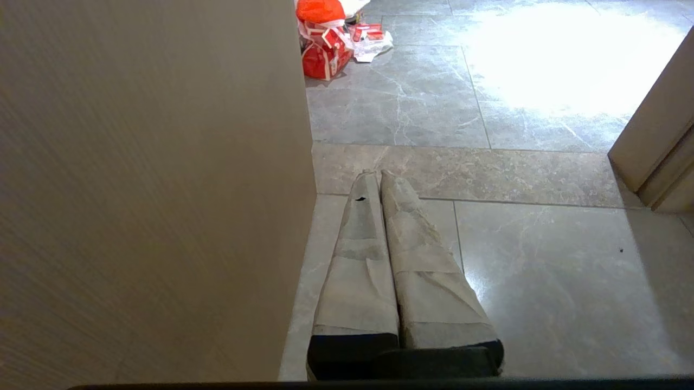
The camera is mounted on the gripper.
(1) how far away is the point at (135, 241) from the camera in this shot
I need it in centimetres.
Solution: 27 cm
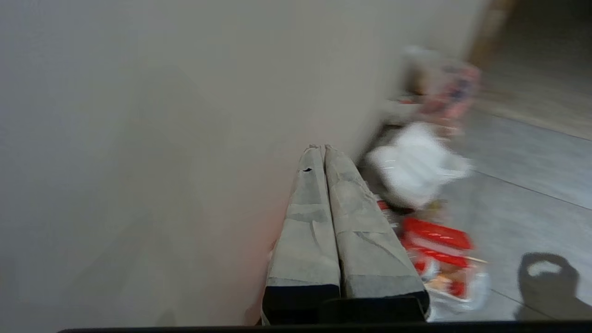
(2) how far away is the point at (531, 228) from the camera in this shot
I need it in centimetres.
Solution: 86 cm
